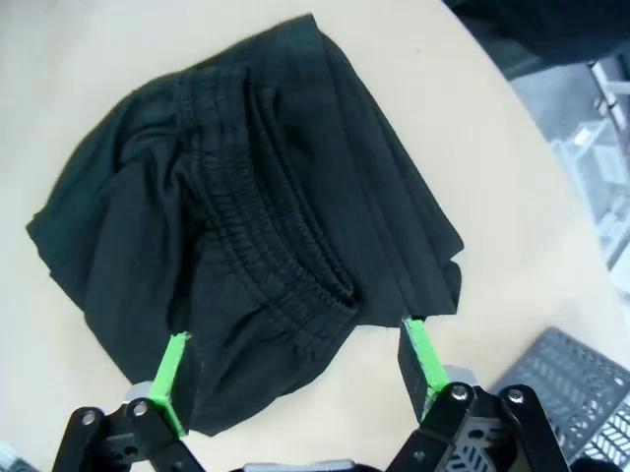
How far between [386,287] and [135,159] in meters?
0.164

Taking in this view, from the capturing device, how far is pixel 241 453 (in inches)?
11.02

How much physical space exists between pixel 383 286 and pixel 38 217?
0.222 metres

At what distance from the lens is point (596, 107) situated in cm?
121.5

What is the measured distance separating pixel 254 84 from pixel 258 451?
0.293m

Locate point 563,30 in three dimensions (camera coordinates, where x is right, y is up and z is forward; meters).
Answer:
(0.244, 0.209, 0.244)

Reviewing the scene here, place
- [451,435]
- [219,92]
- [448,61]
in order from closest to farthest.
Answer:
[451,435]
[219,92]
[448,61]

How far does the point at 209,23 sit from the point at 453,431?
241 millimetres

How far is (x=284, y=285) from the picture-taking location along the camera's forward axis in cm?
20.3

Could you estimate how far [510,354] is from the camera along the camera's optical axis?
0.304 m

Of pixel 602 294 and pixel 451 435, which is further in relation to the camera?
pixel 602 294

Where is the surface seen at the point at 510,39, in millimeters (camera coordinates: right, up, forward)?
(224, 234, 320)

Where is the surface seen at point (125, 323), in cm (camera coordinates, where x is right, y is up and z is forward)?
(-11.8, -4.9, 20.0)

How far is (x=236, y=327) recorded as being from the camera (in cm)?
20.5

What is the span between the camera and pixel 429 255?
22.2 centimetres

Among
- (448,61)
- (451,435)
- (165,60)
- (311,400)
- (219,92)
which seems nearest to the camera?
(451,435)

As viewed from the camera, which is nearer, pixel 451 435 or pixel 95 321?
pixel 451 435

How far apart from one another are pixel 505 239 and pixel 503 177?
52 millimetres

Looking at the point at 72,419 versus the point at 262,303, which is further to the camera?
the point at 262,303

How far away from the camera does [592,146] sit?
4.068 feet

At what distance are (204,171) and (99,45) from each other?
0.124m

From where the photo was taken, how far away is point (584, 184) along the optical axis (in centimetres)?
128.7

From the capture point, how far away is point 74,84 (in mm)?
183
